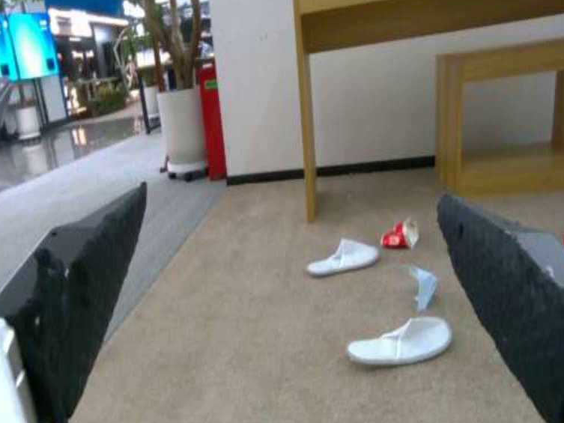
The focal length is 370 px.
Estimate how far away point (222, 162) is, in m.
2.364
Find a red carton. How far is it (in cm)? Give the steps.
Location: (398, 234)
Opposite edges: (383, 234), (418, 234)
Size in pixels = 418 − 383 = 35 px
Actual size ≈ 11.5 cm
Distance = focal length × actual size / size in pixels = 370 × 11.5 / 35 = 121.6 cm
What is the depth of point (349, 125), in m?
2.061
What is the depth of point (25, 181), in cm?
329.6
